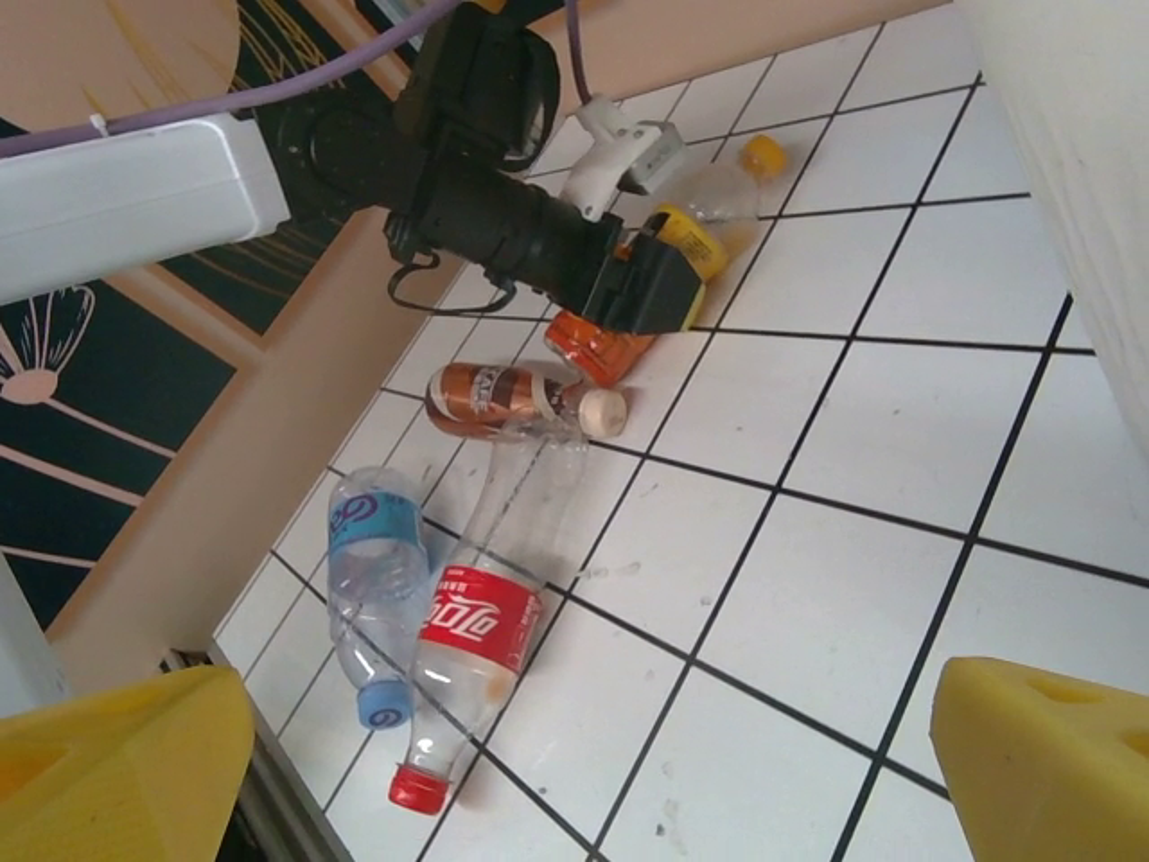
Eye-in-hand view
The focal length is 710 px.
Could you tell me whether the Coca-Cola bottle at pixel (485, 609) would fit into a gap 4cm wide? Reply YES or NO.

NO.

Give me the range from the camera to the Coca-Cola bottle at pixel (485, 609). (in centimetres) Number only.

39.4

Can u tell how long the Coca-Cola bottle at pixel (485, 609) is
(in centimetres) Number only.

25.0

